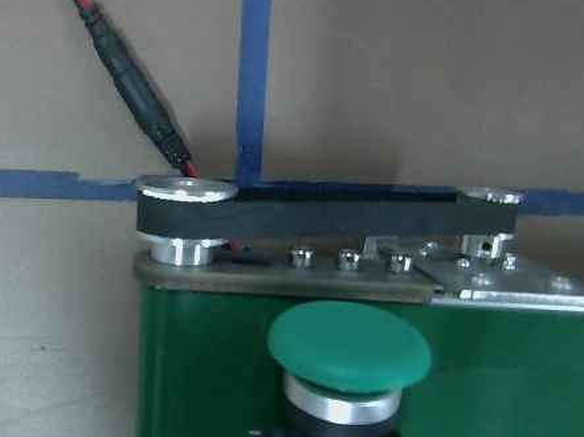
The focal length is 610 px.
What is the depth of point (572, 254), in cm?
24.7
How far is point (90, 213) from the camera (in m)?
0.230
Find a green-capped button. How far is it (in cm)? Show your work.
Pixel: (344, 346)
Edge pixels: (270, 327), (429, 367)
Apparent size = √((429 − 270)² + (367 − 327)²) = 164 px
Physical size ≈ 4.1 cm
Depth = focal length × physical size ÷ apparent size = 610 × 4.1 ÷ 164 = 15.2 cm
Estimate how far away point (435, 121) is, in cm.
22.8
